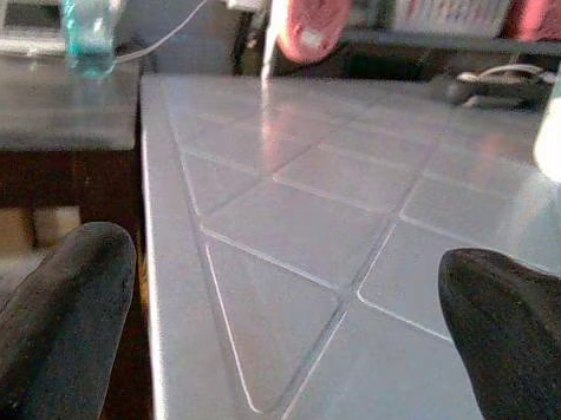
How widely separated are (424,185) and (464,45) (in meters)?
0.579

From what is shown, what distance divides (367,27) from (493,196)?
0.537 m

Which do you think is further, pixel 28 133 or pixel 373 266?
pixel 28 133

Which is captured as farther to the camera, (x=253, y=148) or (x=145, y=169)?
(x=253, y=148)

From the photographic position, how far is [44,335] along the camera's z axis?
2.41 inches

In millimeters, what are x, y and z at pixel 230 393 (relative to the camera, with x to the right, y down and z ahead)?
(-19, 69, 175)

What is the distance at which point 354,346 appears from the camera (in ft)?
0.677

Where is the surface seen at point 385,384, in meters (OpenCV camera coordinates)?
(0.041, 0.068, 0.187)

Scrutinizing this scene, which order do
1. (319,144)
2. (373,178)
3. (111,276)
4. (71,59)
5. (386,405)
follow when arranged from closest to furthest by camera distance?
1. (111,276)
2. (386,405)
3. (373,178)
4. (319,144)
5. (71,59)

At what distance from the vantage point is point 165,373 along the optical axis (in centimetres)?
18.2

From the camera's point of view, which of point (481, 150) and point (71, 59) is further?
point (71, 59)

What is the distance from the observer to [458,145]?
1.686 feet

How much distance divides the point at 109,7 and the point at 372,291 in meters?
0.590

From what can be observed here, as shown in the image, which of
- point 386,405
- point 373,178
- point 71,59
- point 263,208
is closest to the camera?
point 386,405

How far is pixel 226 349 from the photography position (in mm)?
197

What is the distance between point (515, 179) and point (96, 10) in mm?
558

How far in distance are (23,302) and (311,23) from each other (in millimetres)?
719

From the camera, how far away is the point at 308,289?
0.243 m

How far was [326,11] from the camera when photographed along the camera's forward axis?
0.732 m

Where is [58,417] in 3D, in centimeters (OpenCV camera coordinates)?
(-3.0, 2.8, 6.2)

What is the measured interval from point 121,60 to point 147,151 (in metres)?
0.438

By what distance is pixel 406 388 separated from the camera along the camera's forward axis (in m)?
0.185

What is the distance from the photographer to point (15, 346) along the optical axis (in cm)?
5.9
